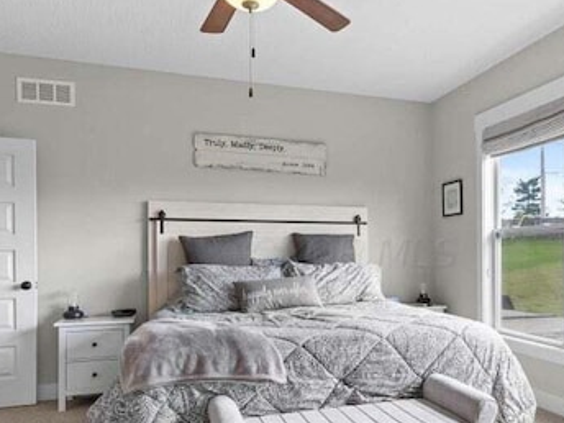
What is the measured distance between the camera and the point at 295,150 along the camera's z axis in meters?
4.54

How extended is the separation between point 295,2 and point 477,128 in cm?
222

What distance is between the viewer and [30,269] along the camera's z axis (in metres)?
3.93

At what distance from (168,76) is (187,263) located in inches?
62.0

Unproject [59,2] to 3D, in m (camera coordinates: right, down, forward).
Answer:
(-1.29, -1.23, 3.28)

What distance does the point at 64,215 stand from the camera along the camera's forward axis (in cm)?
414

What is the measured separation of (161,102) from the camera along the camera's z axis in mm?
4378

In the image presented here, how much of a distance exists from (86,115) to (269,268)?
74.5 inches

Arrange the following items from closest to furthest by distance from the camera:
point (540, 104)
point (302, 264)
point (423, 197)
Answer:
point (540, 104) < point (302, 264) < point (423, 197)

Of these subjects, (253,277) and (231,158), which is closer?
(253,277)

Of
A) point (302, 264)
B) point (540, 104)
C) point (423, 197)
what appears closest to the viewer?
point (540, 104)

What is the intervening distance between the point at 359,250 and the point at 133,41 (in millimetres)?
2454

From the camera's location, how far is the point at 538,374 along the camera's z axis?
3258 millimetres

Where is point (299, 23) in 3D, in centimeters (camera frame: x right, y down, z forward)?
(14, -123, 339)

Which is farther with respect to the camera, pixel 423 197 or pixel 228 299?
pixel 423 197

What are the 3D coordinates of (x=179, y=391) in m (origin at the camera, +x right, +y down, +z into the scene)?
(-0.43, 0.78, 2.17)

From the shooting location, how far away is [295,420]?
6.87 ft

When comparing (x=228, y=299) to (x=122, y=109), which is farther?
(x=122, y=109)

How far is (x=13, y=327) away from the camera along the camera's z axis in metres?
3.88

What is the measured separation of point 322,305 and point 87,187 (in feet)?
6.92

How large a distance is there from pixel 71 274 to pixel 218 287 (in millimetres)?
1288

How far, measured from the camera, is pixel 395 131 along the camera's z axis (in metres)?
4.81

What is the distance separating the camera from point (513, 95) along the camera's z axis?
361cm
